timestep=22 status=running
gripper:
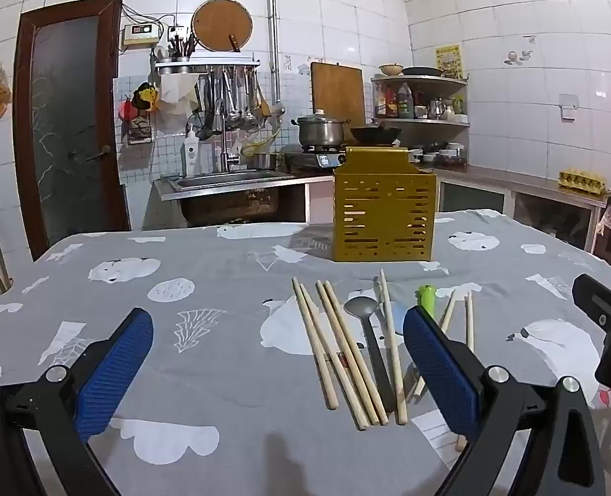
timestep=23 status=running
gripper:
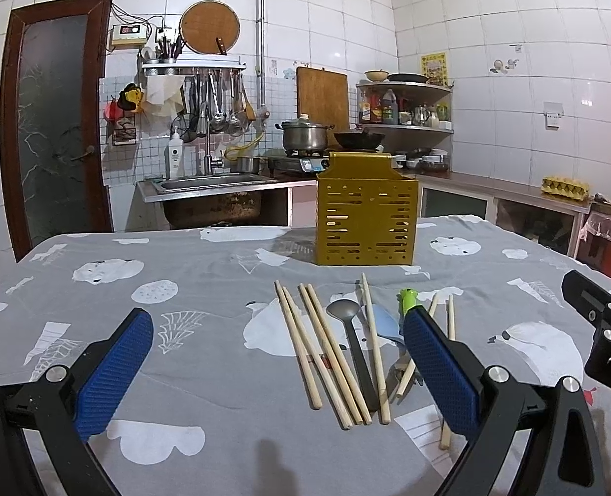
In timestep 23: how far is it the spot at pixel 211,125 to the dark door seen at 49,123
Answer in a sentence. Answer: Measured point to point, the spot at pixel 211,125 and the dark door seen at 49,123 are 92.8 cm apart.
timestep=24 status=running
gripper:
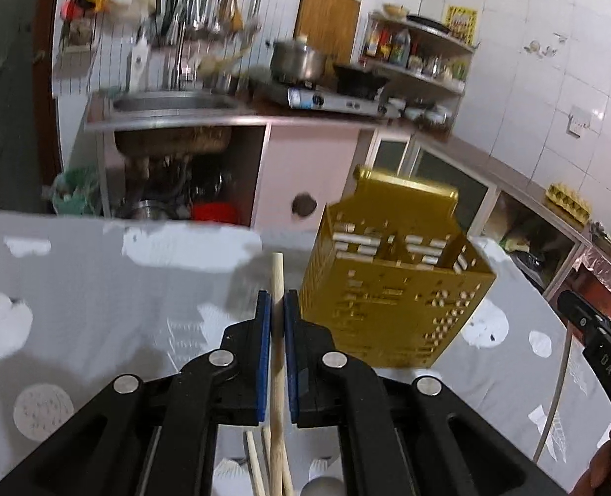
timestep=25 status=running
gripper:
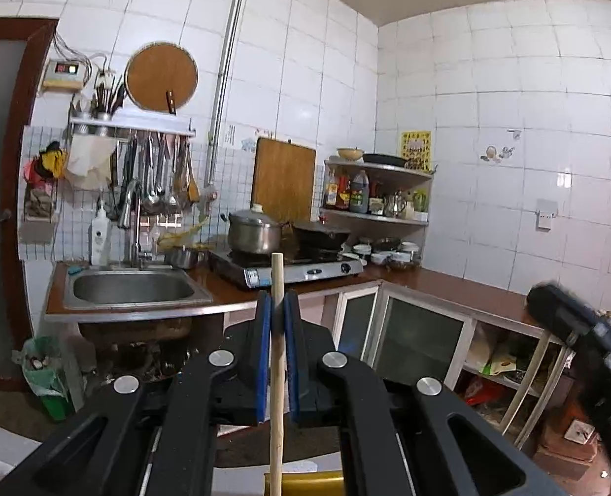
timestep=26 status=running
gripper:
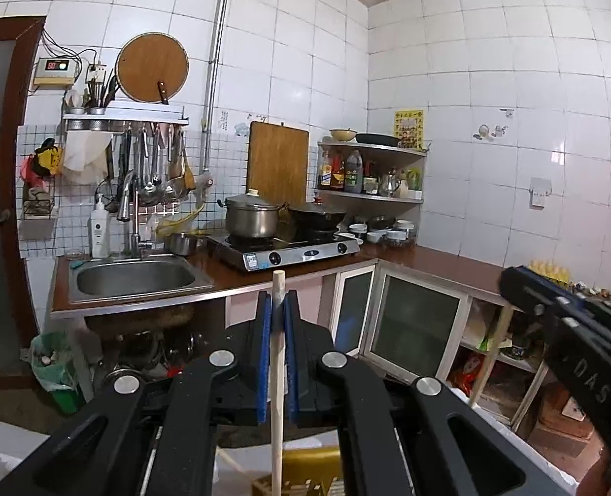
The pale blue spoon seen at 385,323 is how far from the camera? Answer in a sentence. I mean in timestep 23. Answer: Seen from the camera, the pale blue spoon seen at 385,323 lies at a depth of 30.7 cm.
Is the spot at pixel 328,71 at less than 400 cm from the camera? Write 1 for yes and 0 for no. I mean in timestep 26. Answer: 1
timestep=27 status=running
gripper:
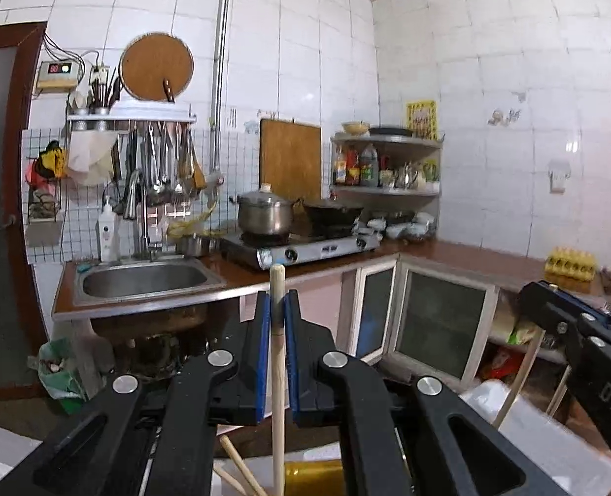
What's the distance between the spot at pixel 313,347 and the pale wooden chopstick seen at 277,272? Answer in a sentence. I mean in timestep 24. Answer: Between the spot at pixel 313,347 and the pale wooden chopstick seen at 277,272, the distance is 5.0 cm.
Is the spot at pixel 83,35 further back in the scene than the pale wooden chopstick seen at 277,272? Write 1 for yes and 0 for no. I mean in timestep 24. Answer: 1
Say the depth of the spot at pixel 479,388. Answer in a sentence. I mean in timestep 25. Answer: The spot at pixel 479,388 has a depth from the camera of 128.7 cm.
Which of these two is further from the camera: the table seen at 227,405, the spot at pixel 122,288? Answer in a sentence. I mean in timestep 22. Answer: Depth comparison of the table seen at 227,405 and the spot at pixel 122,288: the farther is the spot at pixel 122,288.
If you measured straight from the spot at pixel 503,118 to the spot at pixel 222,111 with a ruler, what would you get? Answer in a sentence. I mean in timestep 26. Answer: The vector from the spot at pixel 503,118 to the spot at pixel 222,111 has a length of 168.3 cm.
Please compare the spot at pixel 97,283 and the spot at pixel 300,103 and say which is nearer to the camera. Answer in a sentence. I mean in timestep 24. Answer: When the spot at pixel 97,283 and the spot at pixel 300,103 are compared by distance to the camera, the closer is the spot at pixel 97,283.
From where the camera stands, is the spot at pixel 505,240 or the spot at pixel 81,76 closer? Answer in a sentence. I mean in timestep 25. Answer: Looking at the spot at pixel 505,240 and the spot at pixel 81,76, the camera sits closer to the spot at pixel 81,76.
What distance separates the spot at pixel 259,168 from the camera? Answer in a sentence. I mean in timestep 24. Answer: The picture puts the spot at pixel 259,168 at a depth of 110.4 cm.
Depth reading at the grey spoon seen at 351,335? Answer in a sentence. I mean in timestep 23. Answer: The grey spoon seen at 351,335 is at a depth of 28.9 cm.
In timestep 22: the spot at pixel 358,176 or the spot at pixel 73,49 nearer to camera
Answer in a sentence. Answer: Depth-wise, of the spot at pixel 358,176 and the spot at pixel 73,49, the nearer is the spot at pixel 358,176.
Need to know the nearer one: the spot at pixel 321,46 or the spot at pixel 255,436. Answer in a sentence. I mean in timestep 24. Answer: Checking the spot at pixel 321,46 against the spot at pixel 255,436, the one with less depth is the spot at pixel 255,436.
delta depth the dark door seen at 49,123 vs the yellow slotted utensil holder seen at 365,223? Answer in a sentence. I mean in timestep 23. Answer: The distance from the camera to the dark door seen at 49,123 minus the distance to the yellow slotted utensil holder seen at 365,223 comes out to 63.1 cm.
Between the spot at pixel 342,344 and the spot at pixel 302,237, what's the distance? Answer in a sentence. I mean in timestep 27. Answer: The distance of the spot at pixel 342,344 from the spot at pixel 302,237 is about 57.3 cm.
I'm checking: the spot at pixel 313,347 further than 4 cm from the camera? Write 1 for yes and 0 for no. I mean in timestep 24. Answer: 1
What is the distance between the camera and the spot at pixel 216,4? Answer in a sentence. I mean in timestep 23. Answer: The distance from the camera to the spot at pixel 216,4 is 131.1 cm.
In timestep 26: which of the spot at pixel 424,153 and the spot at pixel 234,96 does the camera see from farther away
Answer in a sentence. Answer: Of the spot at pixel 424,153 and the spot at pixel 234,96, the more remote from the camera is the spot at pixel 424,153.
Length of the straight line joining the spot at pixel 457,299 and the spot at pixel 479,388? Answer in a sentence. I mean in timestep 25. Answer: The spot at pixel 479,388 lies at a distance from the spot at pixel 457,299 of about 52.1 cm.
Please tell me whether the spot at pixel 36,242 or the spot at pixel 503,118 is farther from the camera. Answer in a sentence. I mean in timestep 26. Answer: Comparing how far the spot at pixel 36,242 and the spot at pixel 503,118 are from the camera, the farther is the spot at pixel 503,118.
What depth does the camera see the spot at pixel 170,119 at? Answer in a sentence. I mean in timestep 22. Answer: The range from the camera to the spot at pixel 170,119 is 142.3 cm.
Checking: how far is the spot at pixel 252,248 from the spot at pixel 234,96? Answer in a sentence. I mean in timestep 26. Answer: Measured in 3D, the distance from the spot at pixel 252,248 to the spot at pixel 234,96 is 86.6 cm.
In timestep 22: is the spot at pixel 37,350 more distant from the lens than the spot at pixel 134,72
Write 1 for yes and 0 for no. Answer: 0
